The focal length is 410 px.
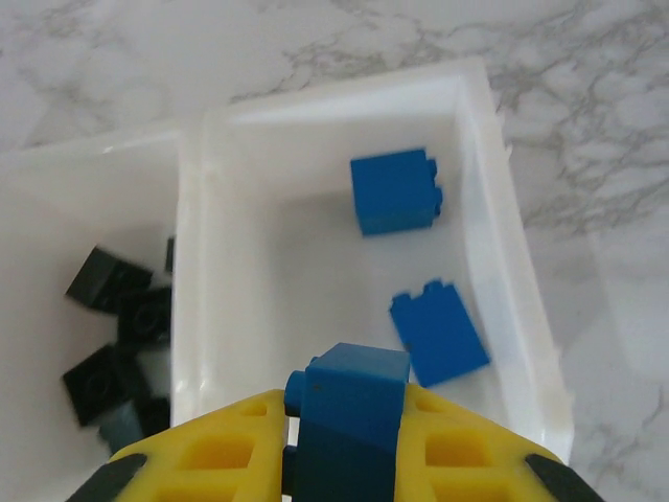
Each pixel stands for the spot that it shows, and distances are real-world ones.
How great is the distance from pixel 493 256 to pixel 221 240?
104mm

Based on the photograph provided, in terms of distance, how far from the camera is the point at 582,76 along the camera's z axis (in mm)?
237

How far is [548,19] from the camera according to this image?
9.92 inches

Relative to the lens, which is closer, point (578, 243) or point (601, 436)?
point (601, 436)

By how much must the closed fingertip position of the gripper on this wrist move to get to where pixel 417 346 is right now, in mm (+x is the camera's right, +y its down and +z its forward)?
(36, 4, 86)

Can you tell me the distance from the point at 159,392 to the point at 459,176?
0.642 ft

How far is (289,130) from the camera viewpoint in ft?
0.593

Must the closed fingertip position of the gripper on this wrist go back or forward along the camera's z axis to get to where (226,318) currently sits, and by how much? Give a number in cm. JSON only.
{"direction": "forward", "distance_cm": 6.5}

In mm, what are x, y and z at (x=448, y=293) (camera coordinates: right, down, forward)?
(51, 17, 183)

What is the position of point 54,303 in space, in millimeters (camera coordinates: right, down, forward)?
(-153, 27, 223)

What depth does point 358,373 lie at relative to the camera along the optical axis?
0.072 metres

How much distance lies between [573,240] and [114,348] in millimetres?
247

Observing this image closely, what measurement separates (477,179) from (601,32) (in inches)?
6.60

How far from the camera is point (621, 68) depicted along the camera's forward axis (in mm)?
233

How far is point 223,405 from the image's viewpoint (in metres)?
0.143

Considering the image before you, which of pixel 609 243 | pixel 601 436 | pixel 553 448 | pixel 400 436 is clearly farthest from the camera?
pixel 609 243

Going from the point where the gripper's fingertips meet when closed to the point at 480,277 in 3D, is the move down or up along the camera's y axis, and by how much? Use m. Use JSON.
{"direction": "up", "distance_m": 0.026}

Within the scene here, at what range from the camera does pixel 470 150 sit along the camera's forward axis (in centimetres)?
16.3

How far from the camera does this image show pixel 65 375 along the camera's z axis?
216mm

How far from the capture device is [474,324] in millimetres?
180

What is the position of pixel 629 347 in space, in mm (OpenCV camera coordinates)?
(139, 44, 192)

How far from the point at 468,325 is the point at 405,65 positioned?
17.5 cm

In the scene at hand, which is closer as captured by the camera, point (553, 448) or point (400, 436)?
point (400, 436)

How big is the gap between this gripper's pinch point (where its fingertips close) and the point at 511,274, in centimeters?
8.0

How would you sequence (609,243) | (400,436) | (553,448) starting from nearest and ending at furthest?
(400,436) < (553,448) < (609,243)
